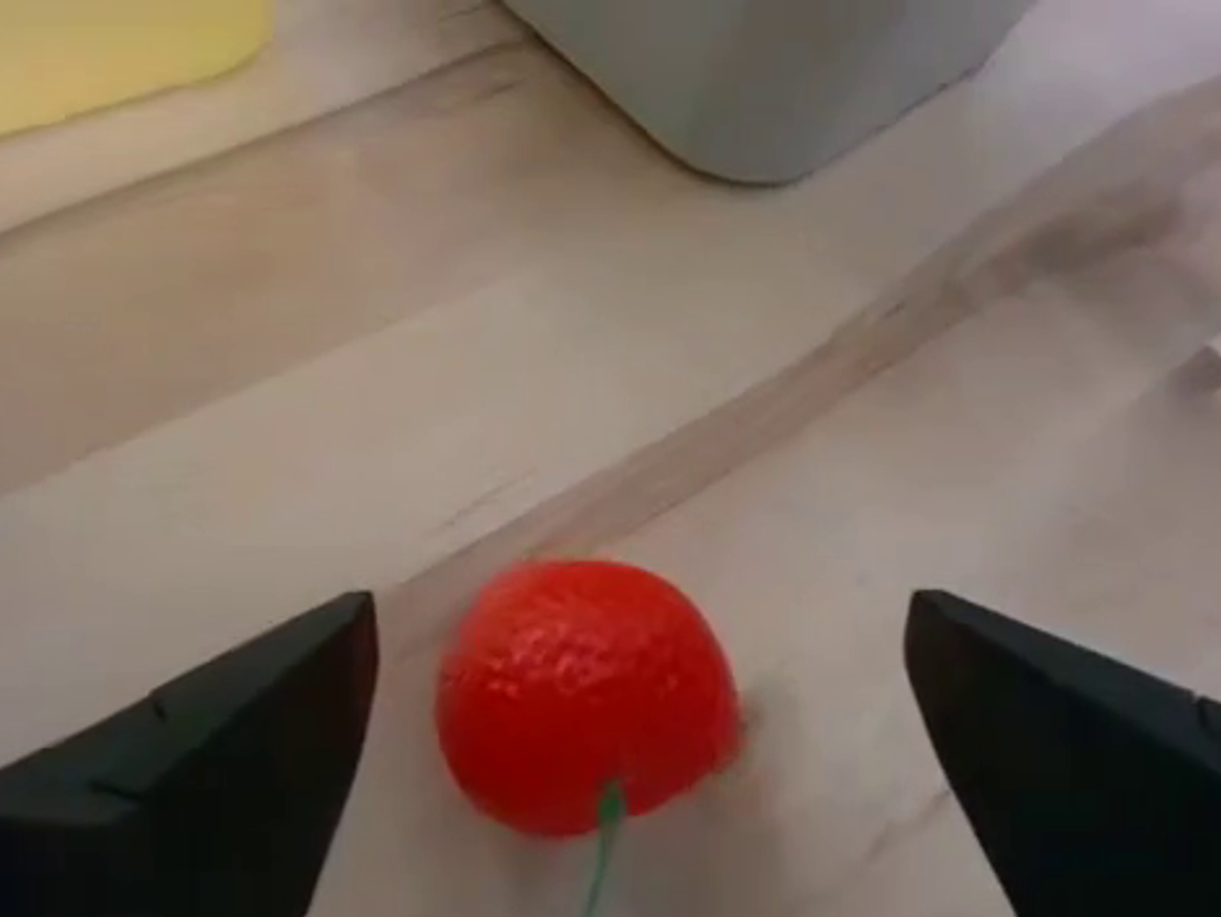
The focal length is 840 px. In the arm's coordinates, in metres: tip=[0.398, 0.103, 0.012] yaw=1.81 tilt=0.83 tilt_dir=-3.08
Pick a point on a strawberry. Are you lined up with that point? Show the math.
Strawberry: pixel (585, 694)
Spot straight below the gripper: (647, 623)
Offset right in the picture ≈ -0.008 m
Offset up in the picture ≈ -0.009 m
Picture right, in the arm's axes = (cos(yaw), sin(yaw)) = (cos(1.81), sin(1.81)) = (-0.237, 0.972)
Picture up, in the arm's axes = (-sin(yaw), cos(yaw)) = (-0.972, -0.237)
Move = offset right · picture right + offset up · picture up = -0.008 · (-0.237, 0.972) + (-0.009) · (-0.972, -0.237) = (0.011, -0.006) m
Target = tip + move = (0.398, 0.103) + (0.011, -0.006) = (0.409, 0.097) m
Length of the move = √(0.011² + (-0.006)²) = 0.013 m
Lined up (within 0.02 m)? 0.013 < 0.02, so yes
